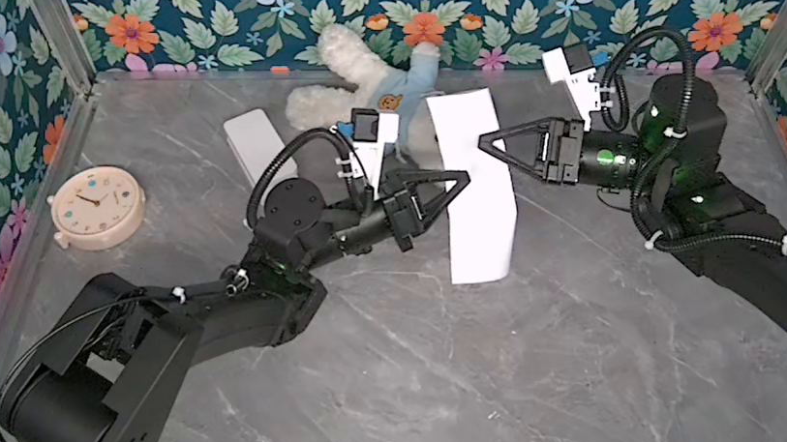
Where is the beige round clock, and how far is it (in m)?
(94, 207), 1.024 m
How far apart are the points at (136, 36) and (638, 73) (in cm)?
87.7
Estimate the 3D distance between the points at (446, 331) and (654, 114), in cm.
44.3
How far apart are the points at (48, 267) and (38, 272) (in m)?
0.015
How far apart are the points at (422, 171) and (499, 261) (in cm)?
13.1
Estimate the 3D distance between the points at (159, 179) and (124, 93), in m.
0.216
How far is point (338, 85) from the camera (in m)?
1.129
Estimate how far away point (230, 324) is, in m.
0.583
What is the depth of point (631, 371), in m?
0.902
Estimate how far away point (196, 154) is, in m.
1.123
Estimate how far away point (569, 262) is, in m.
1.005
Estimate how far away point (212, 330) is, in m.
0.552
